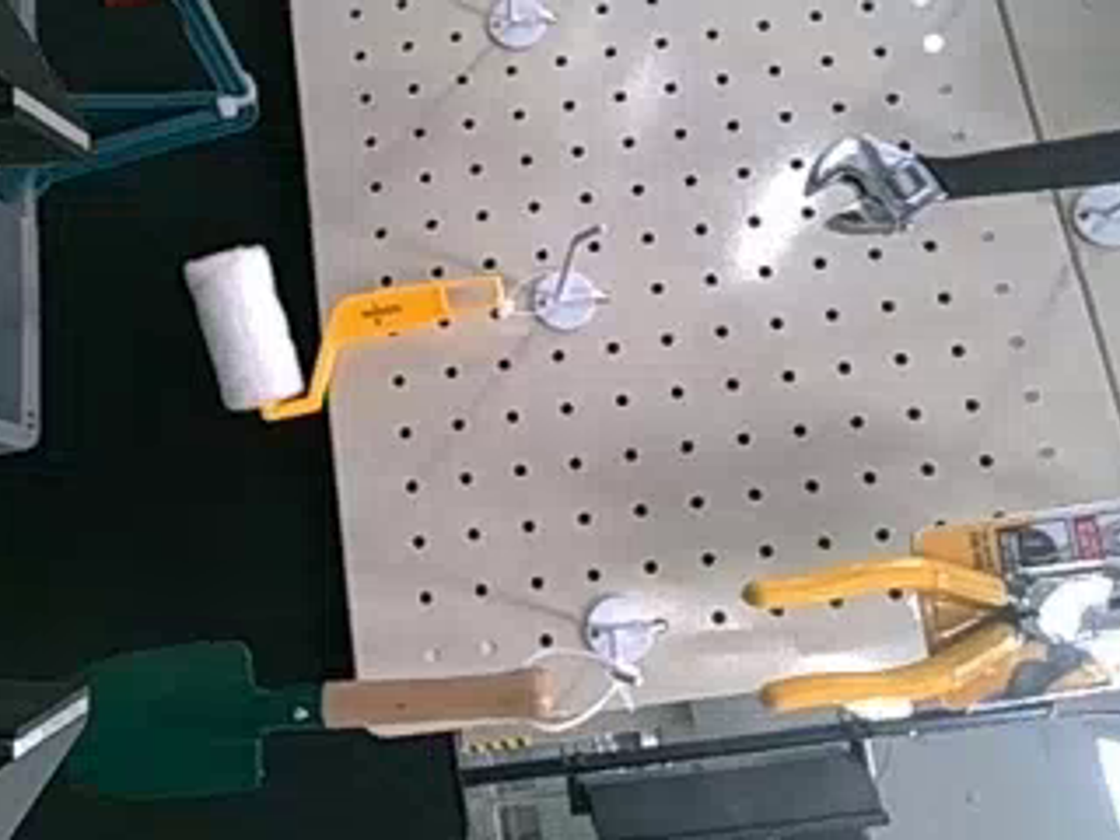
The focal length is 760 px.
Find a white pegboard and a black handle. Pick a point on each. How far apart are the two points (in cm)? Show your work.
White pegboard: at (820, 390), depth ≈ 38.9 cm
Black handle: at (1114, 155), depth ≈ 30.4 cm
Offset in the image plane ≈ 12.0 cm
Depth offset = 38.9 - 30.4 = 8.5 cm
Total distance = √(offset in the image plane² + depth offset²) = √(12.0² + 8.5²) = 14.7 cm
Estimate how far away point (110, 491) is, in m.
0.432
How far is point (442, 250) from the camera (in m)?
0.422
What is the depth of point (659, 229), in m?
0.412
